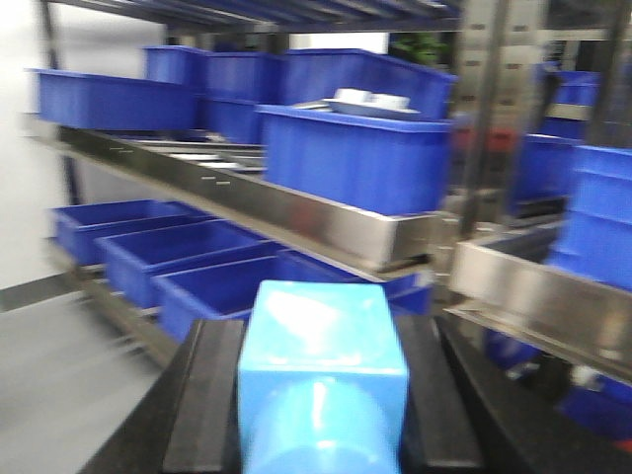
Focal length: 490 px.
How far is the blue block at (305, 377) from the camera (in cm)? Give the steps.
Physical size ≈ 3.2 cm
Edge pixels: (237, 377), (409, 377)
Size in pixels = 409 - 237 = 172 px
Depth = focal length × physical size / size in pixels = 490 × 3.2 / 172 = 9.1 cm
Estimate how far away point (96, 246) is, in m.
1.883
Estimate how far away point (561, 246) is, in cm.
66.5
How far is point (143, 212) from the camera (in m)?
2.262
